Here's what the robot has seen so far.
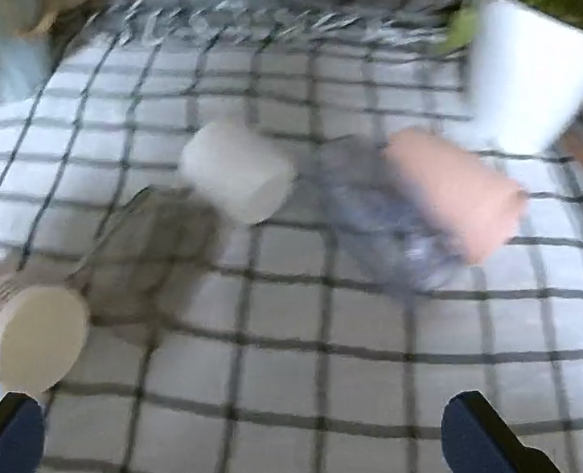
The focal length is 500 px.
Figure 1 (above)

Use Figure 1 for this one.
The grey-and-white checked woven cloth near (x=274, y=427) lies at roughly 28.6 cm from the camera.
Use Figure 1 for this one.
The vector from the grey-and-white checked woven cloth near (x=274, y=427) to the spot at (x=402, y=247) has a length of 13.7 cm.
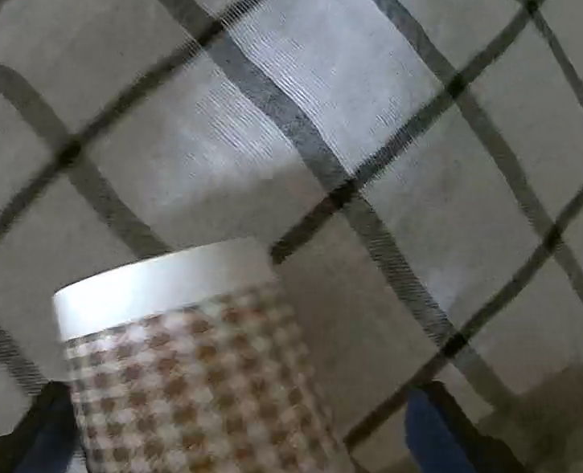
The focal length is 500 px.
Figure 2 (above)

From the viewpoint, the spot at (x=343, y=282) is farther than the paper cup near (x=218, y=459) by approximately 6.2 cm.
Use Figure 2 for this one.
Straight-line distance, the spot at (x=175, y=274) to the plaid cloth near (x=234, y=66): 7.4 cm.
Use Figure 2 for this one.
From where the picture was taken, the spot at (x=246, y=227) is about 13.8 cm away.
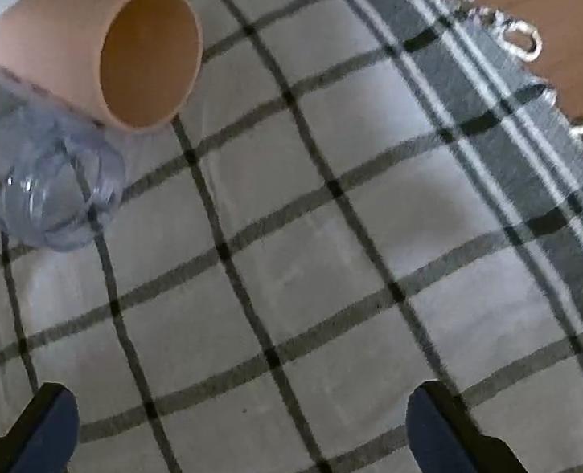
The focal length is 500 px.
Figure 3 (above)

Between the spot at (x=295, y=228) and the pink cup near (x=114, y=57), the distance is 13.7 cm.
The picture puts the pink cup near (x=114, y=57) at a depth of 24.4 cm.
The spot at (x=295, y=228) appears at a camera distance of 21.9 cm.
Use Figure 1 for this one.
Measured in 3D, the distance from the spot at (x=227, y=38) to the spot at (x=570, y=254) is 44.0 cm.
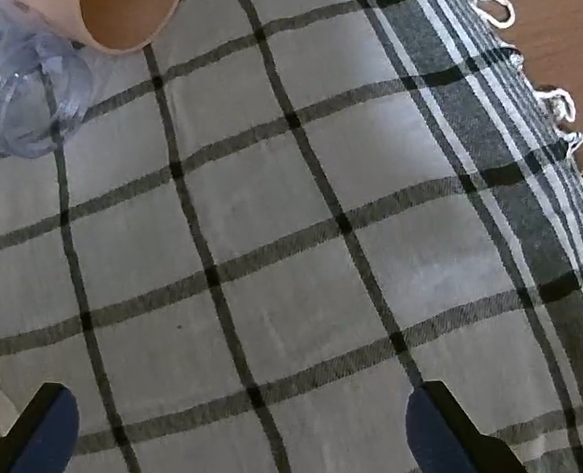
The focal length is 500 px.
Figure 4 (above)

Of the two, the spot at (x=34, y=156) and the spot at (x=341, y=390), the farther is the spot at (x=34, y=156).
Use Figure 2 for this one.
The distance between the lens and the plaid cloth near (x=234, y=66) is 13.7 cm.
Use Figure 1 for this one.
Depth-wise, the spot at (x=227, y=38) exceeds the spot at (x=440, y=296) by 20.4 cm.
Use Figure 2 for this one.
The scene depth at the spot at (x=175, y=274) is 8.9 cm.
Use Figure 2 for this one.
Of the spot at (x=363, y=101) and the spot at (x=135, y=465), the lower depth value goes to the spot at (x=135, y=465).
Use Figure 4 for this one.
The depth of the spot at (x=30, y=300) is 20.6 cm.
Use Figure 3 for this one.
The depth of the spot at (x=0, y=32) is 22.3 cm.
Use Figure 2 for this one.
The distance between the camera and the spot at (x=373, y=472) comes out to 14.5 cm.
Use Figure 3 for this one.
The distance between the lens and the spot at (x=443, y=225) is 20.9 cm.
